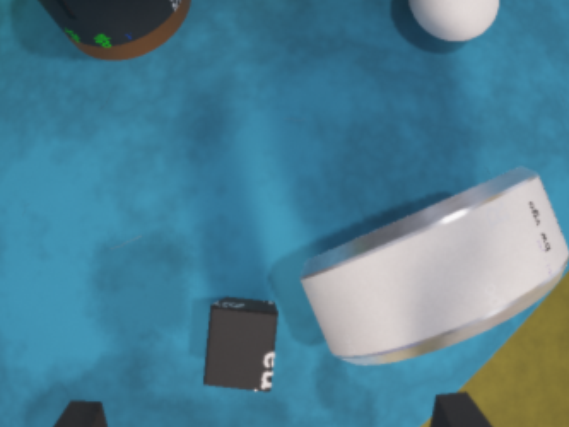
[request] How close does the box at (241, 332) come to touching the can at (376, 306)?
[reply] 1.0 centimeters.
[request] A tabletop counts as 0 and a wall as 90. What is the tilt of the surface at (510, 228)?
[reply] 13 deg.
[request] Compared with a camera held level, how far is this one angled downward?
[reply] 83 deg.
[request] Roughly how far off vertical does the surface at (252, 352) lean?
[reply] 90 deg.
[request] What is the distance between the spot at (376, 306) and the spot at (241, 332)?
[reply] 3.8 centimeters.
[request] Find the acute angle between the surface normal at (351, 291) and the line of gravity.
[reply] 52 deg.
